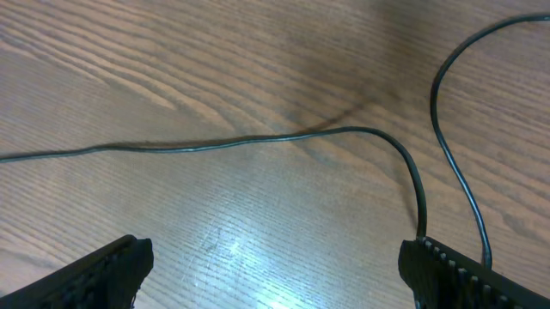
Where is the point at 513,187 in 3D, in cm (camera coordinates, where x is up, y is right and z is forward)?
(-2.8, 19.7, 23.0)

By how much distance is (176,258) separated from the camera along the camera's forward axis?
0.846ft

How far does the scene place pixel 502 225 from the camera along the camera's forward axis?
23.1 cm

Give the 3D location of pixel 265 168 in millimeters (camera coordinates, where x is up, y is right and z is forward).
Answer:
(-13, -11, 252)

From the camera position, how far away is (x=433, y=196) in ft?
0.78

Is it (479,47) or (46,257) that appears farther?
(46,257)

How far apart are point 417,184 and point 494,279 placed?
0.599 ft

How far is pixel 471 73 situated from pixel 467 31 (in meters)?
0.04

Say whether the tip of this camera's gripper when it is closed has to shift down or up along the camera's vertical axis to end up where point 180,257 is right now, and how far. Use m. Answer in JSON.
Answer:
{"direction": "down", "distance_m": 0.062}

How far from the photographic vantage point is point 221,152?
0.26m

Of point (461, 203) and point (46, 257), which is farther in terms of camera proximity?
point (46, 257)

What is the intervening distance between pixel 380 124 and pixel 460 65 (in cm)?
8.4

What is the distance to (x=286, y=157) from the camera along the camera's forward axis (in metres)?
0.25

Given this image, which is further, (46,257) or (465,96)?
(46,257)

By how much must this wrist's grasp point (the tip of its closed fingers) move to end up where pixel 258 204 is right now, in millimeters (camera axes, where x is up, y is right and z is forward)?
(-12, -16, 156)

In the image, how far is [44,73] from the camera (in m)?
0.28

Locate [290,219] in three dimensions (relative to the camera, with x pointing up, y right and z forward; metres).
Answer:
(-0.058, 0.012, 0.248)

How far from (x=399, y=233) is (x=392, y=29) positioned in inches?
7.01

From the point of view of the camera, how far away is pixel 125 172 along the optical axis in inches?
10.42

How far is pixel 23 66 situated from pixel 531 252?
0.50m

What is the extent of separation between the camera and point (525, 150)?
0.23 metres

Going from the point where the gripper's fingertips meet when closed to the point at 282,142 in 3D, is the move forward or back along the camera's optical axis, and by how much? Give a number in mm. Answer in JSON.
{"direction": "forward", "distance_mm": 155}

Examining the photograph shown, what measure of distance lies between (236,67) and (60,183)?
0.678 ft

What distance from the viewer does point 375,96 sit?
0.798 feet

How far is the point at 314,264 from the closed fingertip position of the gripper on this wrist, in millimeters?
166
